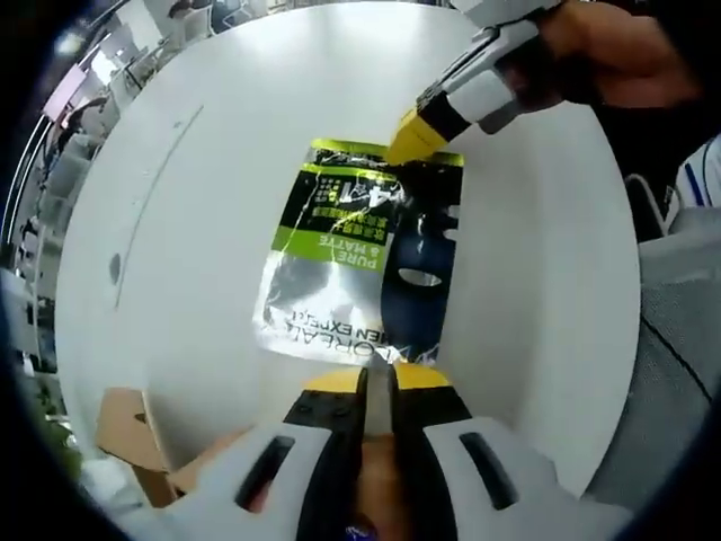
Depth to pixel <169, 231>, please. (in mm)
164 millimetres
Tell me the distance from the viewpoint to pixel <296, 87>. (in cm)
19.7 centimetres
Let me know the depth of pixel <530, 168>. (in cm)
15.7 centimetres
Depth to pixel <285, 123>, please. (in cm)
18.2 centimetres
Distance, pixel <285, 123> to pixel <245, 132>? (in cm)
4.5 centimetres
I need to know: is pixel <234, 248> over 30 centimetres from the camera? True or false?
false
